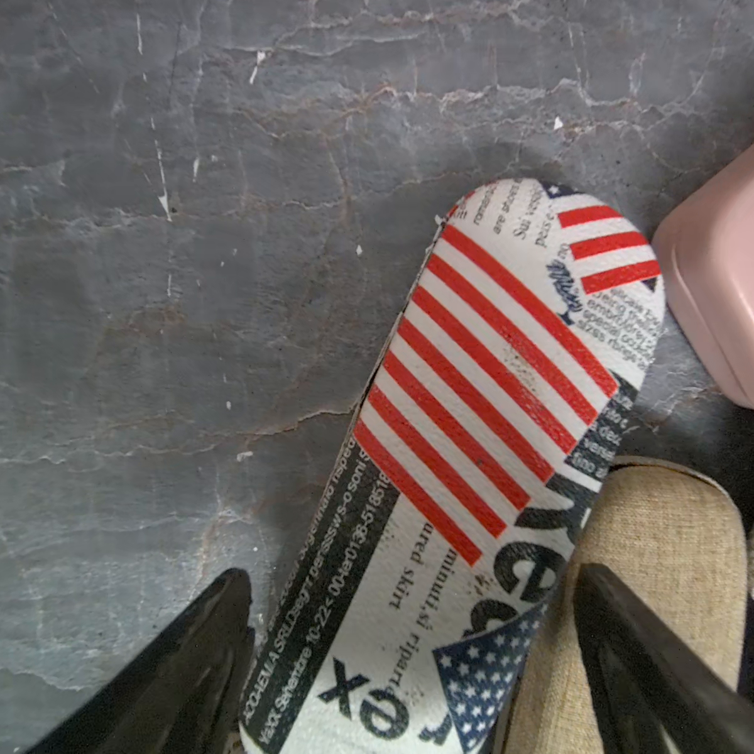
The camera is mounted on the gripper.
Vertical offset of the tan case @ [661, 523] w.r.t. gripper axis, end-effector frame.
0.003 m up
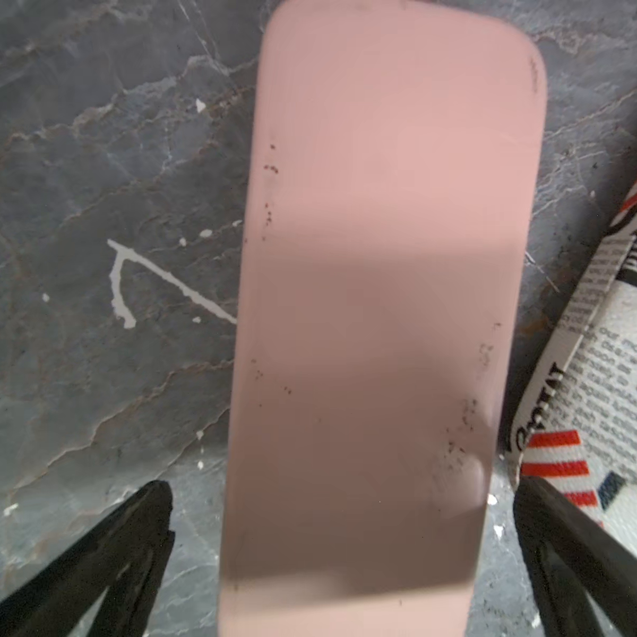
Vertical offset of the pink case @ [389, 265] w.r.t. gripper axis, end-effector frame.
0.059 m up
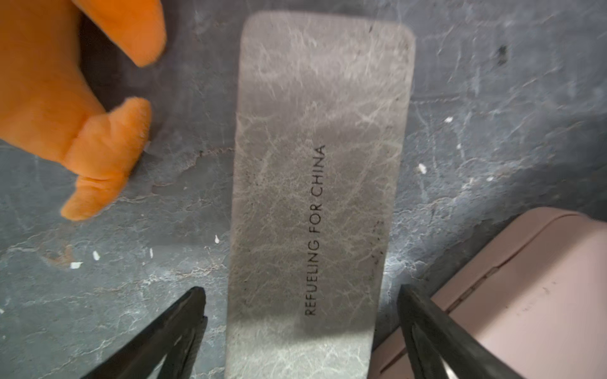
Vertical offset of the marbled grey case @ [315, 131] w.r.t. gripper axis, end-effector frame.
0.068 m up
